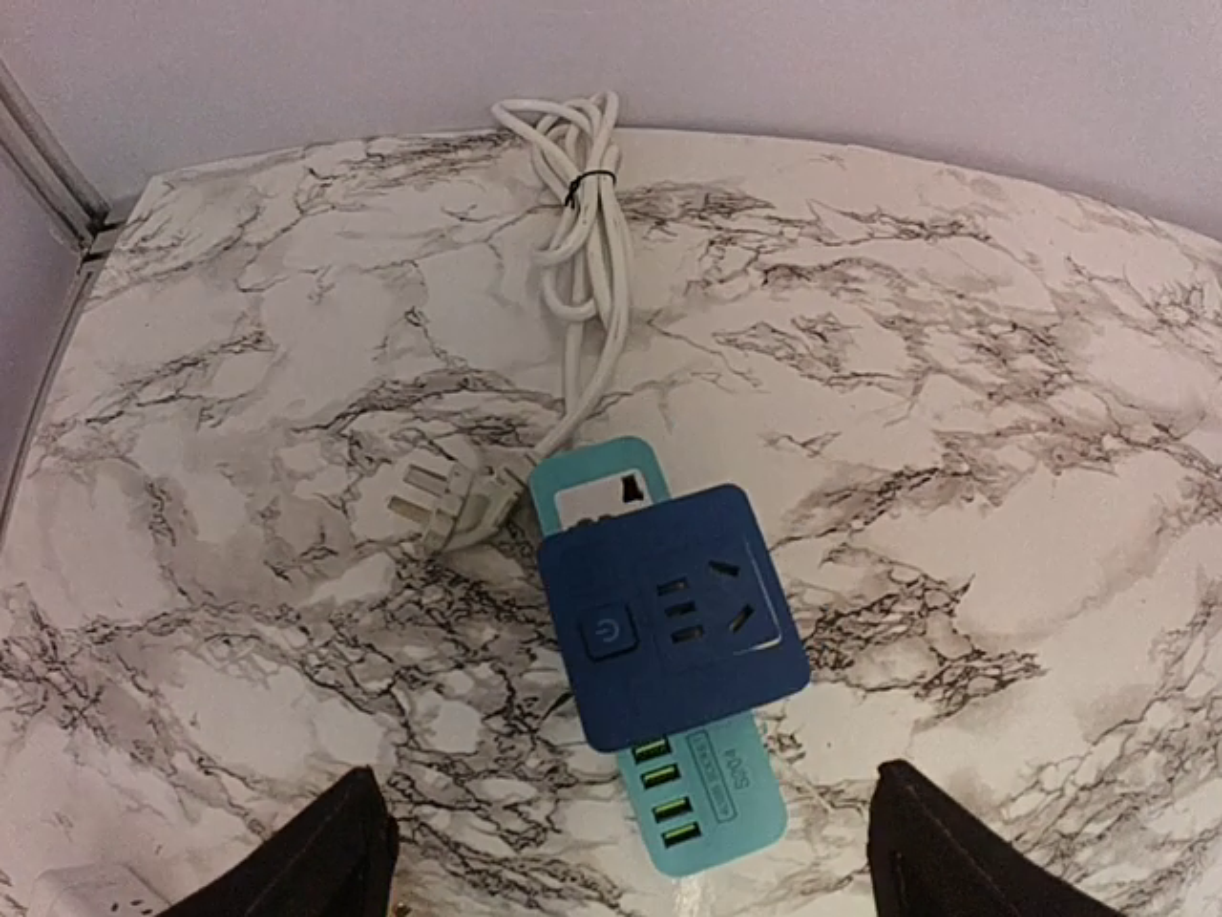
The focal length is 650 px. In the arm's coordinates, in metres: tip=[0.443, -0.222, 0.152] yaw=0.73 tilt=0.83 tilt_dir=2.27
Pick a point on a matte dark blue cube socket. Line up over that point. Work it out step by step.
Matte dark blue cube socket: at (669, 616)
Going straight down, the gripper lands at: (620, 766)
Error right in the picture ≈ 0.012 m
Error up in the picture ≈ 0.042 m
Picture right, in the arm's axes = (cos(yaw), sin(yaw)) = (cos(0.73), sin(0.73)) = (0.745, 0.667)
Picture up, in the arm's axes = (-sin(yaw), cos(yaw)) = (-0.667, 0.745)
Move = error right * picture right + error up * picture up = 0.012 * (0.745, 0.667) + 0.042 * (-0.667, 0.745) = (-0.019, 0.039) m
New position = tip + move = (0.443, -0.222) + (-0.019, 0.039) = (0.424, -0.183) m
Length of the move = sqrt((-0.019)^2 + 0.039^2) = 0.043 m
Lined up before moving (within 0.02 m)? 0.043 >= 0.02, so no
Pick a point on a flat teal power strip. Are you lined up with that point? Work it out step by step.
Flat teal power strip: at (716, 812)
Going straight down, the gripper lands at: (620, 766)
Error right in the picture ≈ 0.032 m
Error up in the picture ≈ -0.017 m
Picture right, in the arm's axes = (cos(yaw), sin(yaw)) = (cos(0.73), sin(0.73)) = (0.745, 0.667)
Picture up, in the arm's axes = (-sin(yaw), cos(yaw)) = (-0.667, 0.745)
Move = error right * picture right + error up * picture up = 0.032 * (0.745, 0.667) + (-0.017) * (-0.667, 0.745) = (0.035, 0.009) m
New position = tip + move = (0.443, -0.222) + (0.035, 0.009) = (0.478, -0.213) m
Length of the move = sqrt(0.035^2 + 0.009^2) = 0.036 m
Lined up (within 0.02 m)? 0.036 >= 0.02, so no
